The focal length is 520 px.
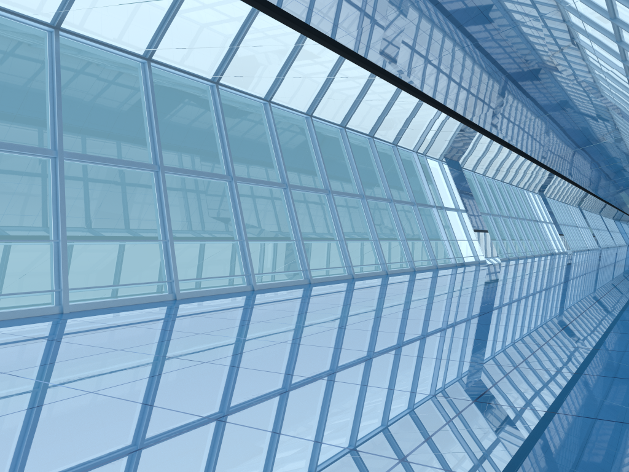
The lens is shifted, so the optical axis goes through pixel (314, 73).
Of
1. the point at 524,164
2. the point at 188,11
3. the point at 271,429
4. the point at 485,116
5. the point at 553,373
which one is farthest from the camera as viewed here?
the point at 524,164

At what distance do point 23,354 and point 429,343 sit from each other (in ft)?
11.2

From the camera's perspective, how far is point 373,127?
1584 centimetres

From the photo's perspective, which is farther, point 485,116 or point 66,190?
point 66,190

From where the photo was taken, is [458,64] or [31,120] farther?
[31,120]

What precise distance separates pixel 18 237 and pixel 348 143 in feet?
166

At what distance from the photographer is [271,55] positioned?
8.57 meters

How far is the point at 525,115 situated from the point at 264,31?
821 centimetres

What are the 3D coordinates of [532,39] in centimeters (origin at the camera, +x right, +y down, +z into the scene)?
(359, -56, 856)

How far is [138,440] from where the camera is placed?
234cm

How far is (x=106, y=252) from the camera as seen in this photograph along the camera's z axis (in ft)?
167

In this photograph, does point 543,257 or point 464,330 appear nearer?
point 464,330

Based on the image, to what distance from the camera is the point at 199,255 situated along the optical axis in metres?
46.5

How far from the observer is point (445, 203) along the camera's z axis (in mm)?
21092

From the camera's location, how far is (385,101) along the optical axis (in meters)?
11.2

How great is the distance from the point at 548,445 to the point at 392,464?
0.71 metres

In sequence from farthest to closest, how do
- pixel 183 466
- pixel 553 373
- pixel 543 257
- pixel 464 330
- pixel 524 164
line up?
1. pixel 543 257
2. pixel 524 164
3. pixel 464 330
4. pixel 553 373
5. pixel 183 466

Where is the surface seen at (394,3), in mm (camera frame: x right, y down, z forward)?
(1023, -906, 6690)

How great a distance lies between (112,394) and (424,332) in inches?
121

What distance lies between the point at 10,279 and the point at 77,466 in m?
61.2

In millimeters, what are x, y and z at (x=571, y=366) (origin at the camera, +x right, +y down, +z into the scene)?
(1782, 2028, 3605)

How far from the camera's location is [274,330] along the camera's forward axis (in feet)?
17.4

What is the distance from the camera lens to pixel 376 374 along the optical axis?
3.46m
